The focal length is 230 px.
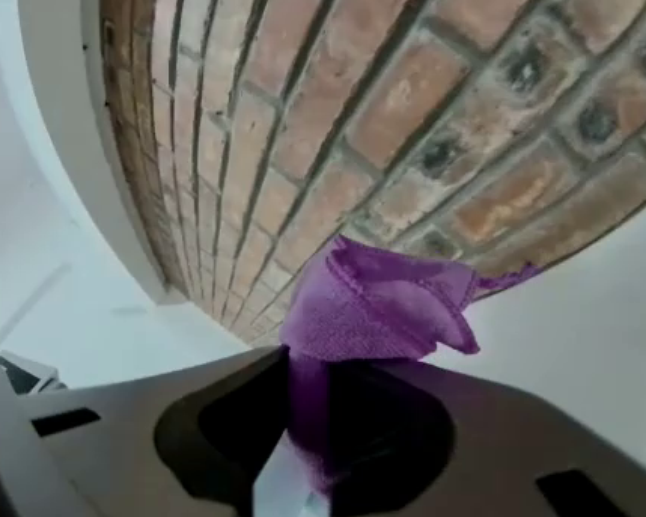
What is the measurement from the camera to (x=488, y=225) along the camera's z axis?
0.591ft

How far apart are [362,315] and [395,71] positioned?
0.167 metres

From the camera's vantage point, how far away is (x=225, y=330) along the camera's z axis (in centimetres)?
122.1

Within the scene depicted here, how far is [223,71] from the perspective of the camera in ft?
0.589

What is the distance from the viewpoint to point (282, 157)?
23.1 centimetres

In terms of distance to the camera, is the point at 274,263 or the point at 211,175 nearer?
the point at 211,175

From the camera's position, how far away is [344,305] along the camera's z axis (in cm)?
9.0

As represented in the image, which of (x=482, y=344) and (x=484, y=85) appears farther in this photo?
(x=482, y=344)

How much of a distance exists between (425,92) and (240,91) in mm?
182

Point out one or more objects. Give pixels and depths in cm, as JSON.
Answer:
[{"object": "purple cloth", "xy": [371, 303], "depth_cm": 8.7}]

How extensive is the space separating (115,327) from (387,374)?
1.581m

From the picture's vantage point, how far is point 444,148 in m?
0.155

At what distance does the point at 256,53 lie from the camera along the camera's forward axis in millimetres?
155

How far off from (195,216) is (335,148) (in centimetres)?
36.5

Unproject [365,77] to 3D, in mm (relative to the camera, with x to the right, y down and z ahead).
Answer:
(35, -138, 142)

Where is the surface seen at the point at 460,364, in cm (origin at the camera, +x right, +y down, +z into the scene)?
(15.0, 11.8, 22.3)

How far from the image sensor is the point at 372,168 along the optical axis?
0.642ft

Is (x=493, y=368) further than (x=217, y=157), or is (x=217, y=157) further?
(x=217, y=157)
